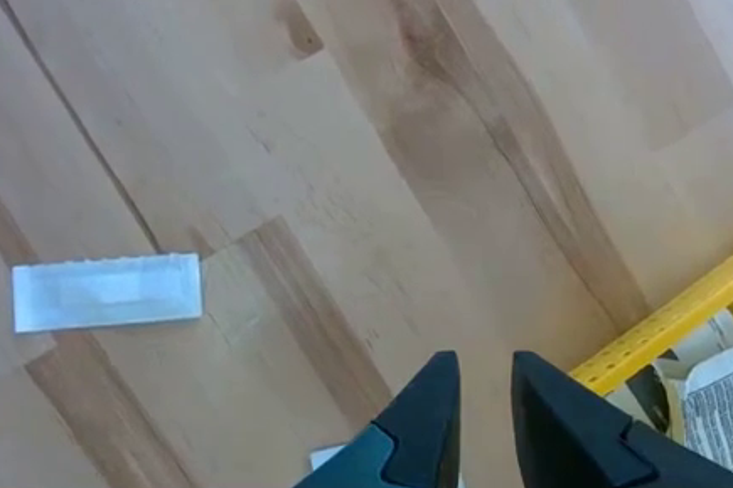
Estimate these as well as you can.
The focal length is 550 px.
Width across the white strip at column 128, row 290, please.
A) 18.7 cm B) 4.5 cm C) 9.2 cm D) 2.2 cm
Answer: D
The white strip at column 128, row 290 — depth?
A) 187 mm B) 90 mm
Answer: A
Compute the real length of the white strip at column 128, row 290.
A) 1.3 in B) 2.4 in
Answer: B
